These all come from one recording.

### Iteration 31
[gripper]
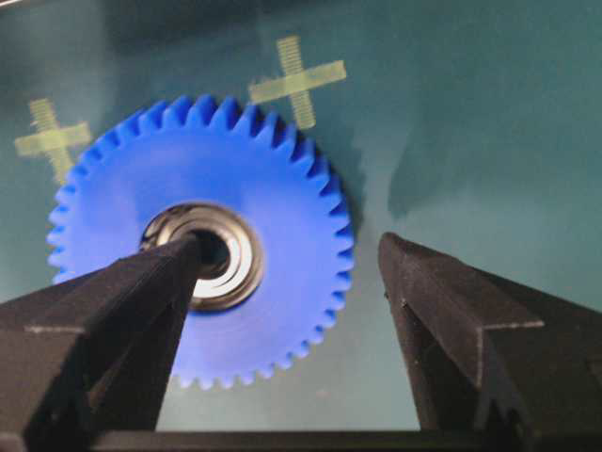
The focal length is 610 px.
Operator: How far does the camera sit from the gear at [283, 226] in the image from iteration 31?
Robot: ~0.167m
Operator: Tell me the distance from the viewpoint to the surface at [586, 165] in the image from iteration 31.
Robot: ~0.175m

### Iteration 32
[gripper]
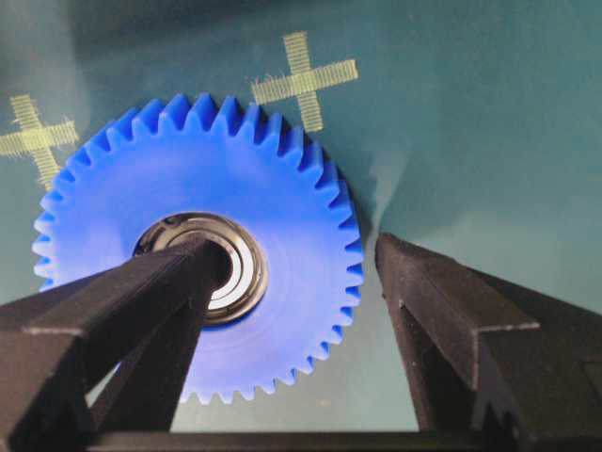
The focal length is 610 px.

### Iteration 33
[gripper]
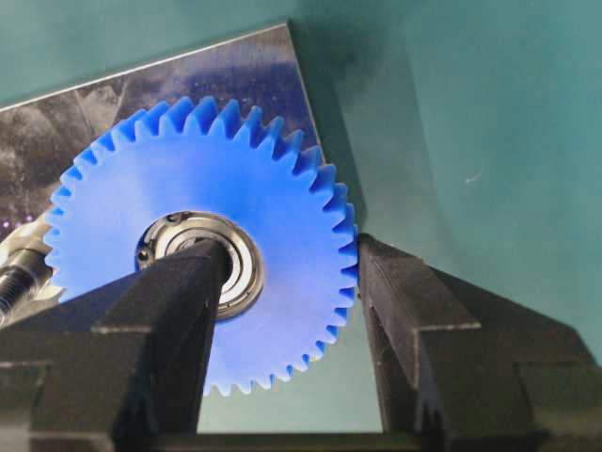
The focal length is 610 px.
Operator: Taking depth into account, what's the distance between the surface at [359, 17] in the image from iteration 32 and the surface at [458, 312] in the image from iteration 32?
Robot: ~0.079m
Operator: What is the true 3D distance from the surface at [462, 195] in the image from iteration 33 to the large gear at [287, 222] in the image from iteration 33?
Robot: ~0.119m
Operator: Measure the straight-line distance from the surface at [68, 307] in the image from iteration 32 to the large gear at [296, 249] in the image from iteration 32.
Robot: ~0.065m
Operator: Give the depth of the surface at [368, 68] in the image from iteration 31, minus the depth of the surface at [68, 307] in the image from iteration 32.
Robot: 0.064m
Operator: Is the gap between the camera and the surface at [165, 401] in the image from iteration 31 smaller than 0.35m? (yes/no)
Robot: yes
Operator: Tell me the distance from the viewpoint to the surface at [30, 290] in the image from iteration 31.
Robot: ~0.192m
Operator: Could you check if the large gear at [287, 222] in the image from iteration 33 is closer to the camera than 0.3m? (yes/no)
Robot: yes
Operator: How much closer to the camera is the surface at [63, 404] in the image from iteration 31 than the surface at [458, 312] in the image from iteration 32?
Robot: 0.020m
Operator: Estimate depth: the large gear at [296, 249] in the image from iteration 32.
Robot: ~0.152m
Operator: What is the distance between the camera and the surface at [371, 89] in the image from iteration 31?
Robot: ~0.166m
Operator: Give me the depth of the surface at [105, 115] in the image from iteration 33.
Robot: ~0.226m
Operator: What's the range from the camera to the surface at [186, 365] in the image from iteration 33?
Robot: ~0.121m
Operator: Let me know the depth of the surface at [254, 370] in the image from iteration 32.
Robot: ~0.165m
